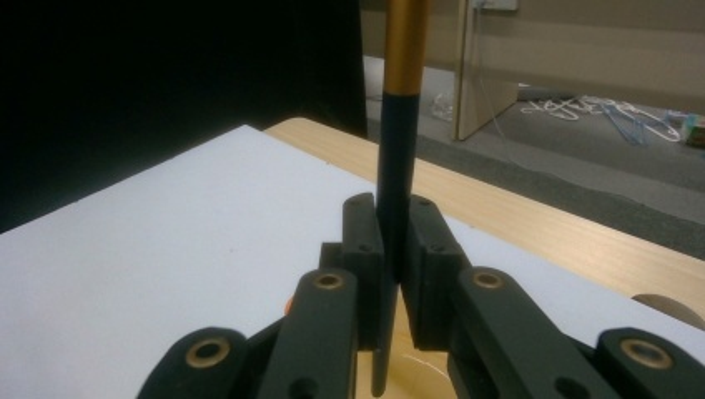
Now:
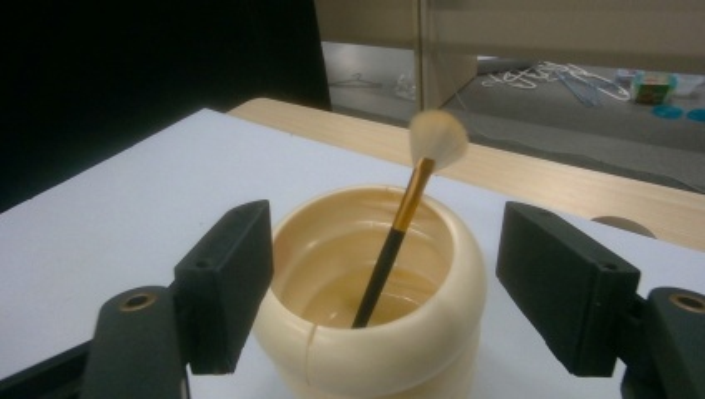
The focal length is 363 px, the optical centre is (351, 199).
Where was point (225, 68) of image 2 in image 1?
[267, 79]
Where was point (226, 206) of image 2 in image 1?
[260, 237]
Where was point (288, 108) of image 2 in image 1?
[325, 132]
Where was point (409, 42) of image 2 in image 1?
[451, 64]
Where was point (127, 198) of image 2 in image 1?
[162, 212]
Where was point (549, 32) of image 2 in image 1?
[598, 67]
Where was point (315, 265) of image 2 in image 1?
hidden
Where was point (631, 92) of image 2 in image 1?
[681, 133]
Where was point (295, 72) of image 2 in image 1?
[334, 86]
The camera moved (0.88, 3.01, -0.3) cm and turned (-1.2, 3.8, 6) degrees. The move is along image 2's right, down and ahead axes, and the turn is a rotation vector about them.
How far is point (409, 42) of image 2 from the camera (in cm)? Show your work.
Match in image 1: (451, 64)
Lens distortion: small
Corrected for the turn = (451, 64) rotated by (1.2, -3.8, -6) degrees = (411, 49)
Shift in y = 49 − 42 = 7 px, too small to triangulate
Depth by eye ≈ 151.1 cm
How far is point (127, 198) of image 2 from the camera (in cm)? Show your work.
Match in image 1: (162, 212)
Lens distortion: small
Corrected for the turn = (162, 212) rotated by (1.2, -3.8, -6) degrees = (133, 226)
Shift in y = 226 − 198 = 28 px
Pixels from centre = 226 − 199 = 27 px
Depth = (focal length × move down − pixels from centre × move ahead) / shift = (363 × 3.01 − 27 × (-0.3)) / 28 = (1092.63 − (-8.1)) / 28 = 1100.73 / 28 = 39.3 cm
